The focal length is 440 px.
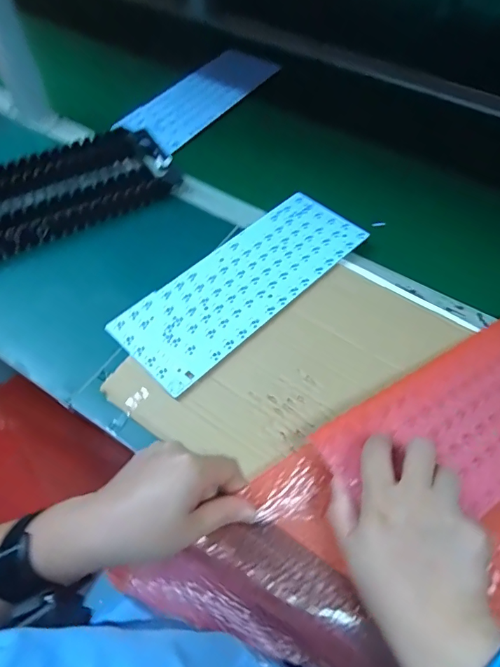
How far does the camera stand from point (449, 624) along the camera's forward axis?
265 millimetres

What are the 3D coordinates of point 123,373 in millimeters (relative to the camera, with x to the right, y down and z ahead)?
(-130, 41, 456)

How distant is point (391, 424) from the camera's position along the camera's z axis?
385 mm

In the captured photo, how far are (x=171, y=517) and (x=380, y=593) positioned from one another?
149 millimetres

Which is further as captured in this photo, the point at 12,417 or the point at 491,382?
the point at 12,417

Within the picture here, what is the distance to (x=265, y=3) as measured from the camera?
118.7 cm

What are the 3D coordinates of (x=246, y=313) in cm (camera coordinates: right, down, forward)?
(-0.3, -2.2, 48.9)

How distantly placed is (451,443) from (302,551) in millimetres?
156

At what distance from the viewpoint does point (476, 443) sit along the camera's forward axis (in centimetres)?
38.8

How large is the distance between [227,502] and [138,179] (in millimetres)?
436

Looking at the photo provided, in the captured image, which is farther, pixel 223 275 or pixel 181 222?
pixel 181 222

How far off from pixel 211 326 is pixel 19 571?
27.2cm

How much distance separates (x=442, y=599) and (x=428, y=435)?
0.142 m

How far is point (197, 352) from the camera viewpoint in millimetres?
464

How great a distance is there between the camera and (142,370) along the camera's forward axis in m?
0.454

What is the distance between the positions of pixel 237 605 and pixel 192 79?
76.8 centimetres

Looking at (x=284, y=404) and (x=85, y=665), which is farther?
(x=284, y=404)

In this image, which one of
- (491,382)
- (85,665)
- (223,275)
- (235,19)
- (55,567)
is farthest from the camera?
(235,19)

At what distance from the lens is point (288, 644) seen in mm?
393

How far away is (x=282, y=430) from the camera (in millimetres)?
421

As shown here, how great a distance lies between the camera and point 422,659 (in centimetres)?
26.2

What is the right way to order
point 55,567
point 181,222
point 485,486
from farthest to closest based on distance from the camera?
point 181,222 → point 485,486 → point 55,567

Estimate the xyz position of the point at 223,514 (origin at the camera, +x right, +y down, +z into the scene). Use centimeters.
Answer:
(-2.1, 14.2, 34.7)
